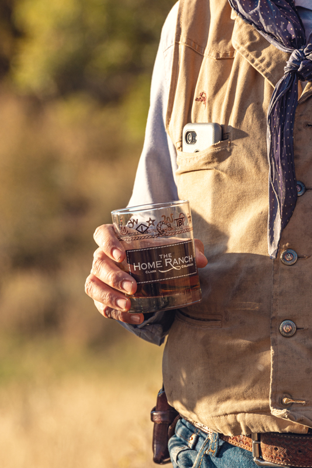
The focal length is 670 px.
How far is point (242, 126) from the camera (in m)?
0.785
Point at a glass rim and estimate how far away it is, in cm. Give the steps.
Position in the image: (148, 207)
Endpoints: (110, 212), (188, 201)
Size in pixels = √((188 - 110)² + (212 - 201)²) = 79 px
Actual size ≈ 8.8 cm
Distance from the camera = focal length · actual size / size in pixels = 670 · 8.8 / 79 = 74.6 cm
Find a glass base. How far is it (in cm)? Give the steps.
Position in the image: (165, 301)
Endpoints: (131, 306), (201, 296)
Size in pixels = √((201 - 131)² + (306 - 296)²) = 71 px
Actual size ≈ 7.8 cm
Distance from the camera = focal length · actual size / size in pixels = 670 · 7.8 / 71 = 73.6 cm
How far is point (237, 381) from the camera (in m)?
0.767
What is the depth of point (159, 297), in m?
0.731
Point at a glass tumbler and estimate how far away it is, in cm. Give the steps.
Position in the image: (159, 255)
Endpoints: (149, 205), (170, 308)
Size in pixels = √((170 - 149)² + (308 - 205)²) = 105 px
Actual size ≈ 11.6 cm
Distance from the camera = focal length · actual size / size in pixels = 670 · 11.6 / 105 = 74.0 cm
